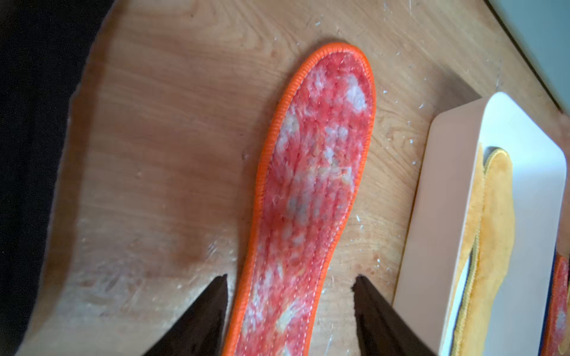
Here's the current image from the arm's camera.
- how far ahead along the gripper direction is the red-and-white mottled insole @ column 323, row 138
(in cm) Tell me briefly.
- I'd say 6.1 cm.
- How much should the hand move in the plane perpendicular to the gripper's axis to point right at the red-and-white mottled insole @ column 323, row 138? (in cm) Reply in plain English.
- Needs 2.3 cm to the right and 4.8 cm up to point at the red-and-white mottled insole @ column 323, row 138.
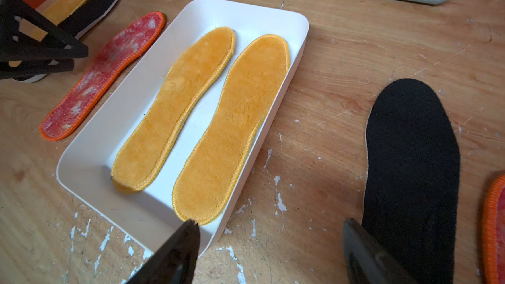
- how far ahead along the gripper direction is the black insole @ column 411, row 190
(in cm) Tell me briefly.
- I'd say 6.8 cm.
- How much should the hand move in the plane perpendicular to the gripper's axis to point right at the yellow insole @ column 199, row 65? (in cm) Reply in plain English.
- Needs 9.7 cm to the left and 3.1 cm up to point at the yellow insole @ column 199, row 65.
